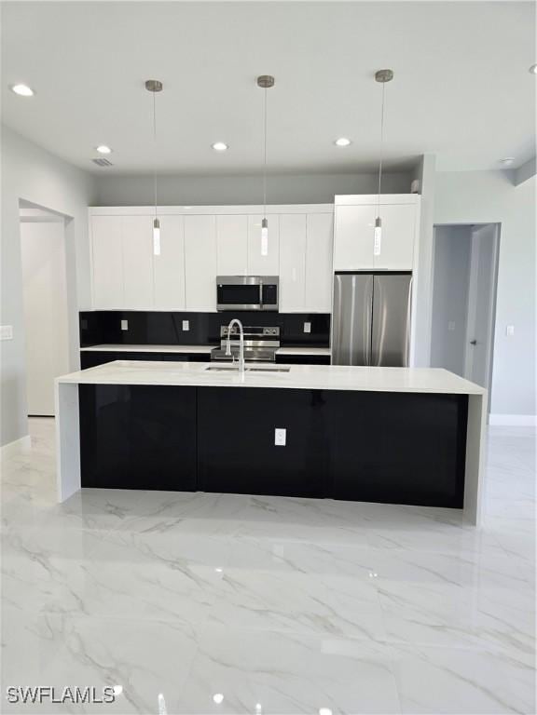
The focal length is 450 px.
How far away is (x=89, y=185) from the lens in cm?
536

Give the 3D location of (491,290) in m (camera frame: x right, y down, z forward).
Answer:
(2.63, -0.80, 5.28)

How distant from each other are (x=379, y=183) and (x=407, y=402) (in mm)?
3140

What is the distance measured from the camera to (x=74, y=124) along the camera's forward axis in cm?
383

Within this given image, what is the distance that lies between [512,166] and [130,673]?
217 inches

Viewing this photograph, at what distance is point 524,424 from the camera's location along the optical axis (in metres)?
5.25

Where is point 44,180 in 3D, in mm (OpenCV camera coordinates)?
(-2220, -1759, 4441)

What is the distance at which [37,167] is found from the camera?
14.2ft

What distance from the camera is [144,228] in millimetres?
5234

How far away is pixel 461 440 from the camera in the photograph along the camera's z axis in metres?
2.95

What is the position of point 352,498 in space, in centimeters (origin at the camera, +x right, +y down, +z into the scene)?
(58, 97, 310)

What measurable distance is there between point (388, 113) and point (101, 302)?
372 cm

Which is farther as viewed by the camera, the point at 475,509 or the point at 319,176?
the point at 319,176

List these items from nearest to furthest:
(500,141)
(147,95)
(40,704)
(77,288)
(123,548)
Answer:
(40,704) < (123,548) < (147,95) < (500,141) < (77,288)

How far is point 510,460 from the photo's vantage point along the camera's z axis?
4035 mm

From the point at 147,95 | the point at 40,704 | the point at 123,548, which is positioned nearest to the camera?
the point at 40,704

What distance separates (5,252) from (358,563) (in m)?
3.68

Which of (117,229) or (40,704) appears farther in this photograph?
(117,229)

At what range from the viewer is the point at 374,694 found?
5.02ft

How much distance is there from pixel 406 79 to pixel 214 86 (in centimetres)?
132

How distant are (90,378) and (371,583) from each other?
2071 millimetres

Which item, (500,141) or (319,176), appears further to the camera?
(319,176)

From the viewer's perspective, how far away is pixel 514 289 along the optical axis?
5.15 metres
